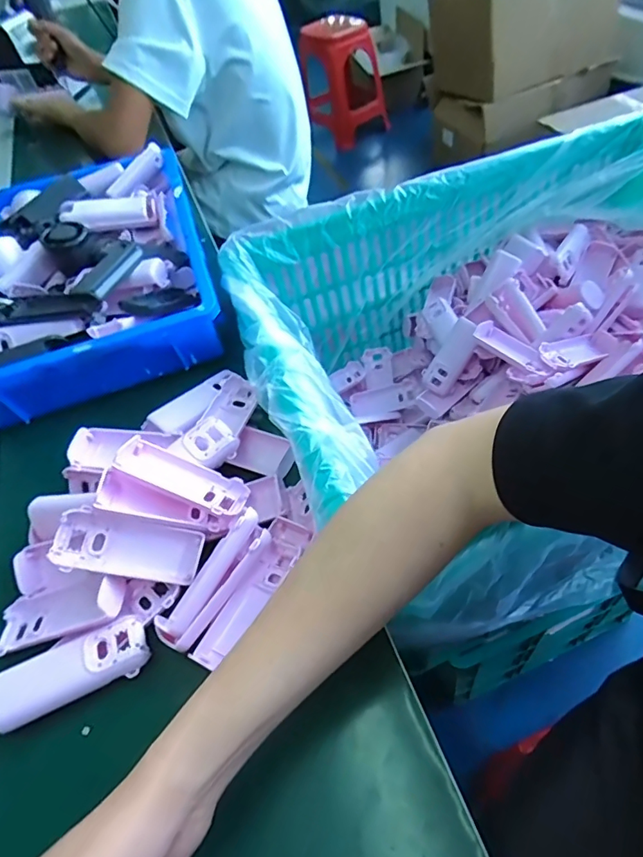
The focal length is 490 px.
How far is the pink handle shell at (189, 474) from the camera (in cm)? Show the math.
Edges: (118, 450), (245, 505)
True span ≈ 12.0 cm
Span in the image = √((245 − 118)² + (505 − 450)²) = 138 px
Depth = focal length × true span ÷ span in the image = 490 × 12.0 ÷ 138 = 42.6 cm
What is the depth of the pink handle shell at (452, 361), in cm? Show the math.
Edges: (474, 323), (430, 390)
True span ≈ 11.0 cm
Span in the image = √((474 − 430)² + (390 − 323)²) = 80 px
Depth = focal length × true span ÷ span in the image = 490 × 11.0 ÷ 80 = 67.4 cm
